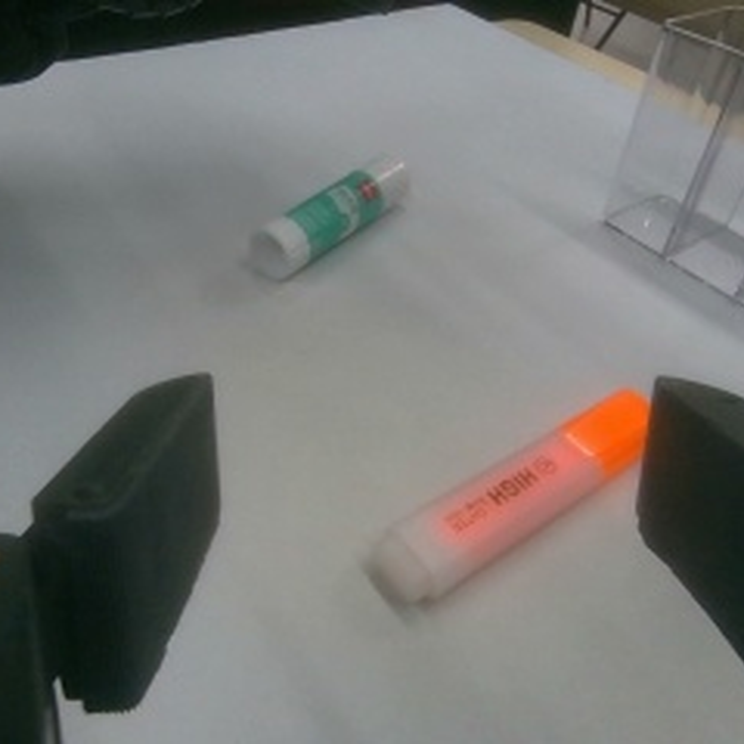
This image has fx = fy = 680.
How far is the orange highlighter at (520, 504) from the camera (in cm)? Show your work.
Real size ≈ 2.2 cm
Opposite edges: (497, 468), (535, 528)
Apparent size = sqrt((535 - 497)^2 + (528 - 468)^2) = 71 px
Depth = focal length * real size / apparent size = 680 * 2.2 / 71 = 21.1 cm
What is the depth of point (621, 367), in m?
0.282
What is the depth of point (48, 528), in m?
0.066
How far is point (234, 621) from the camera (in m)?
0.194
